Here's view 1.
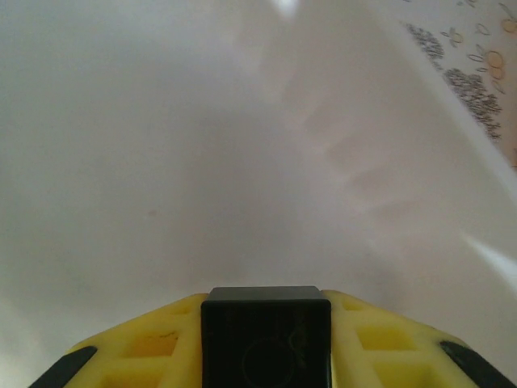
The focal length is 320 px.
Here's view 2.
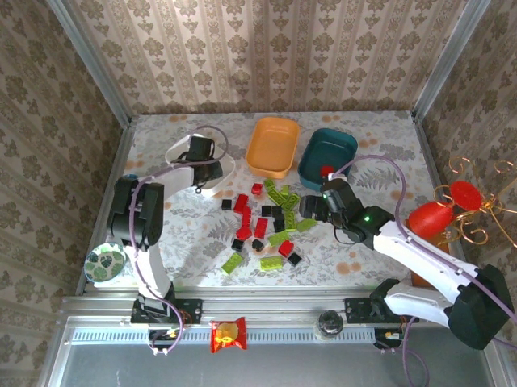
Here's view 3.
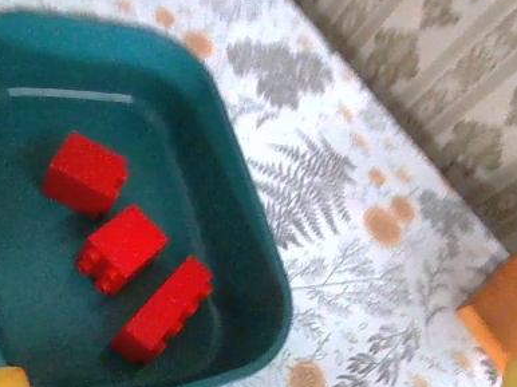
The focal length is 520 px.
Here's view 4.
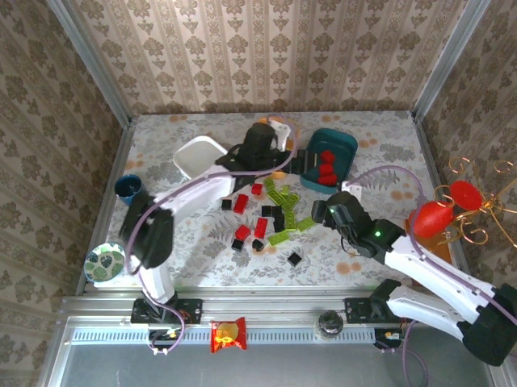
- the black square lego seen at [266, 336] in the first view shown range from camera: 7.6cm
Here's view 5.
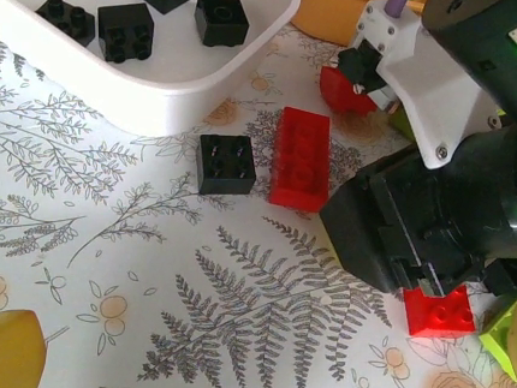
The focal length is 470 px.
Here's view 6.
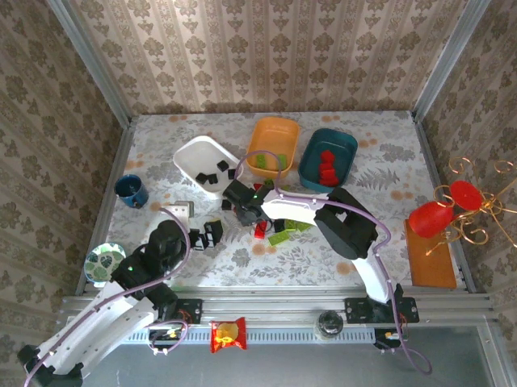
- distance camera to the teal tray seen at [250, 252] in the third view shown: 32.7cm
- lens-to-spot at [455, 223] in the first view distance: 15.0cm
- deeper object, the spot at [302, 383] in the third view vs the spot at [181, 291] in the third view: the spot at [302, 383] in the third view
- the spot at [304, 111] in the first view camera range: 13.8cm
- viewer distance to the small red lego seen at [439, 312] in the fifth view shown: 26.5cm
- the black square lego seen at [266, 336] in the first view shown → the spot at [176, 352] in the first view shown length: 2.4cm
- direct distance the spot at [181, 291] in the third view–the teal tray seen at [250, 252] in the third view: 5.0cm
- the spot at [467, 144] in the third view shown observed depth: 60.1cm
